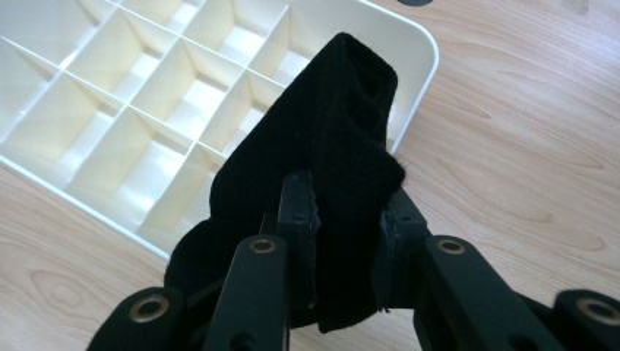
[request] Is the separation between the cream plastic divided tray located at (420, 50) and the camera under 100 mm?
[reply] no
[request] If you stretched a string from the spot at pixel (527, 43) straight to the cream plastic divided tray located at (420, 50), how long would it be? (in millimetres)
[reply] ~156 mm
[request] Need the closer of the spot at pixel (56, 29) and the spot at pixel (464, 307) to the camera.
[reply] the spot at pixel (464, 307)
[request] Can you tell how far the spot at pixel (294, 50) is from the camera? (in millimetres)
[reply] ~283 mm
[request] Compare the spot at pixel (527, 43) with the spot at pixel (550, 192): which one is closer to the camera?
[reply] the spot at pixel (550, 192)
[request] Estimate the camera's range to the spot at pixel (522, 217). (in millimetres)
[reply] ~249 mm
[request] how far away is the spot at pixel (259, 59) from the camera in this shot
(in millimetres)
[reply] ~240 mm
